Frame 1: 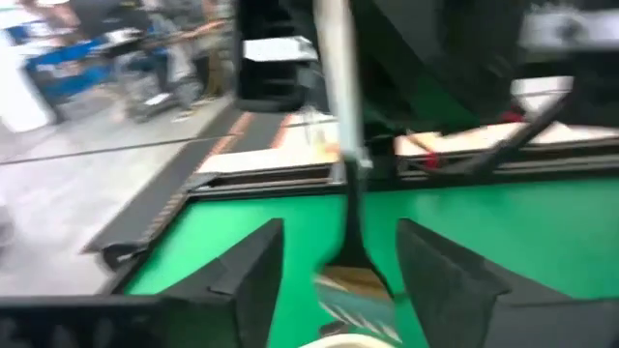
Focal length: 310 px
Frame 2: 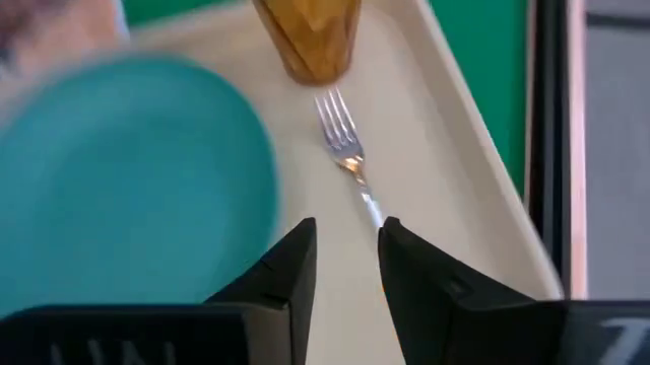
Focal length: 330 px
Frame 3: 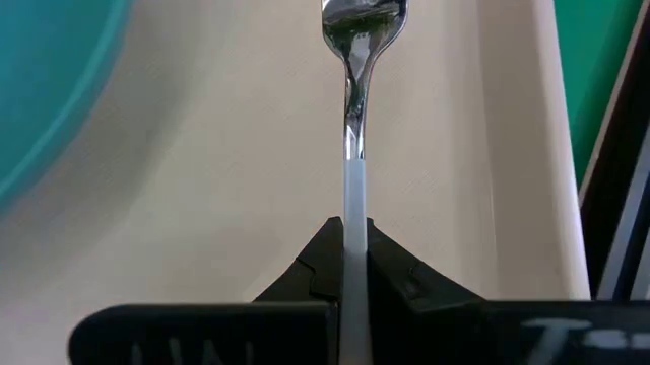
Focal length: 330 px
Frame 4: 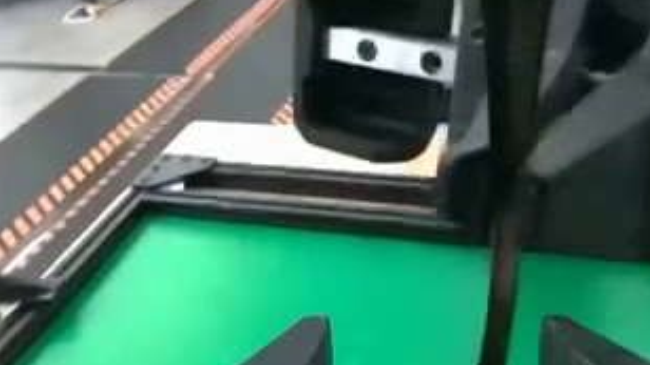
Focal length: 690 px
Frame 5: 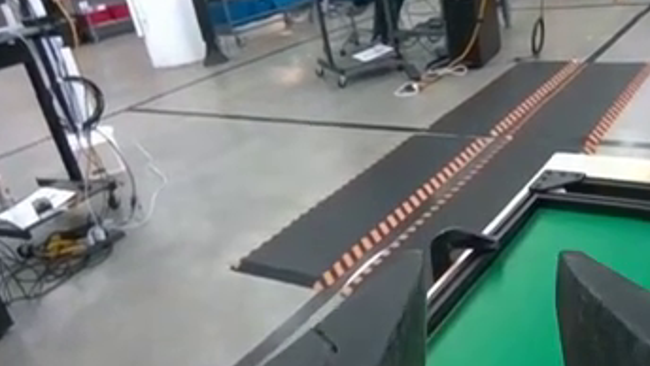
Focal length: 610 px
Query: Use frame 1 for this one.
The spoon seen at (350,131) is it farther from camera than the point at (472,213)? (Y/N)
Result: N
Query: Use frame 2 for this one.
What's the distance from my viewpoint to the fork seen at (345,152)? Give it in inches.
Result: 10.5in from the camera.
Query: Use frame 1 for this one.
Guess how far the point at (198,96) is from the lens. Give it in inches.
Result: Depth: 154.6in.
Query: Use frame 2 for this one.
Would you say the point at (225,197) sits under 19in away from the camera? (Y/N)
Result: Y
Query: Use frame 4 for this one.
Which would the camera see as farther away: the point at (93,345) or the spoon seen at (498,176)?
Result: The farther one is the point at (93,345).
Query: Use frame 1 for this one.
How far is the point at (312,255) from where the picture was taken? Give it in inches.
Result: 16.2in or so.
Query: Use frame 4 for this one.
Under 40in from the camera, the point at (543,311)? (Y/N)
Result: Y
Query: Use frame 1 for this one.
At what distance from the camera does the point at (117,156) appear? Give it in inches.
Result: Depth: 121.5in.
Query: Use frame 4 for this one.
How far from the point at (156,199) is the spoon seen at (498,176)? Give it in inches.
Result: Somewhere around 21.0in.
